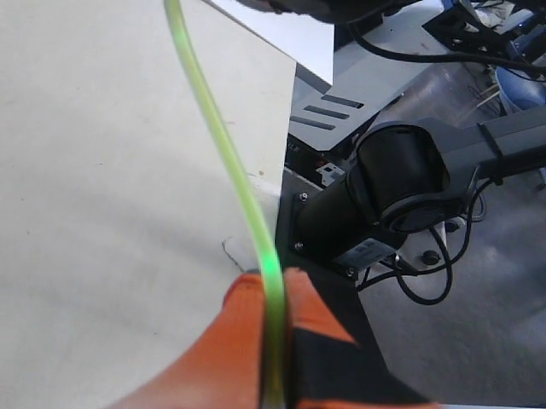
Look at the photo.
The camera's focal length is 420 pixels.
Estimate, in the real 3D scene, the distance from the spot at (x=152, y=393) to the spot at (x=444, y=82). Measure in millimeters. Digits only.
2719
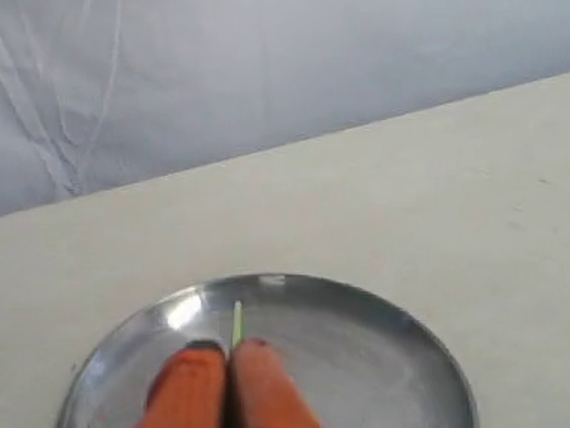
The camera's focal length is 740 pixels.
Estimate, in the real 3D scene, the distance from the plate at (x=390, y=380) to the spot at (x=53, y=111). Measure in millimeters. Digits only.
526
